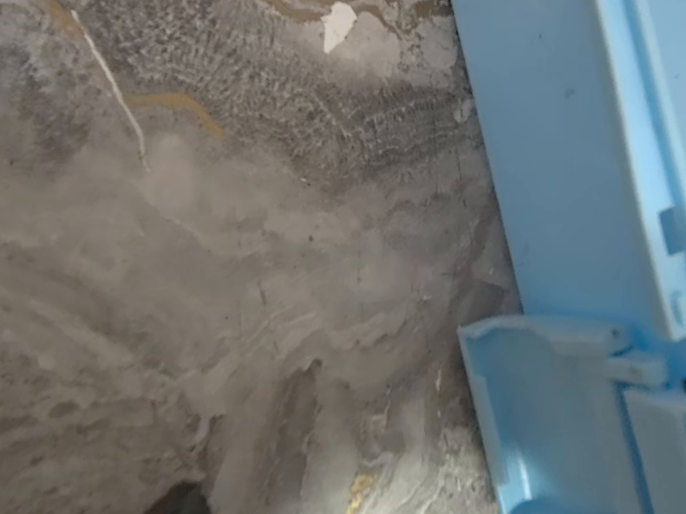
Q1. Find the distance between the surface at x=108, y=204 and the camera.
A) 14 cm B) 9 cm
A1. A

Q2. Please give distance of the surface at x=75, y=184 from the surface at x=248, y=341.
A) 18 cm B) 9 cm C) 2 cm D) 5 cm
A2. D

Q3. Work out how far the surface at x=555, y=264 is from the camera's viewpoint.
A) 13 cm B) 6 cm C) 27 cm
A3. A

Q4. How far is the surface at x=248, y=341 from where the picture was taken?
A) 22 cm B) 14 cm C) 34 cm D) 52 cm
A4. B

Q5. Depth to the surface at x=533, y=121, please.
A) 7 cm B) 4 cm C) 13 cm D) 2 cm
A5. C

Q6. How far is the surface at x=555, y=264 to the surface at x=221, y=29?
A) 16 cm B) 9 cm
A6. B

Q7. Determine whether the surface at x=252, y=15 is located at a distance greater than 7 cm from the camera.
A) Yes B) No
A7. A

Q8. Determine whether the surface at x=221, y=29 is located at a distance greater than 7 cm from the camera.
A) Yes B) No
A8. A

